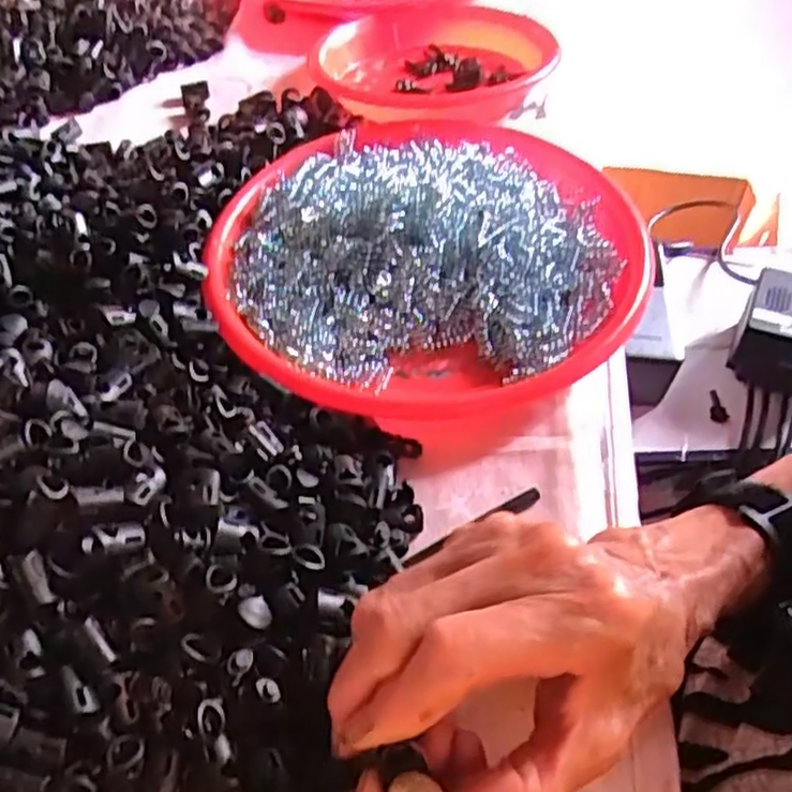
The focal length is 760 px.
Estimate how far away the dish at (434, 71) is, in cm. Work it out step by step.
Endpoints: (309, 63), (557, 63)
True size ≈ 17.0 cm
Apparent size = 557 − 309 = 248 px
Depth = focal length × true size ÷ apparent size = 760 × 17.0 ÷ 248 = 52.1 cm
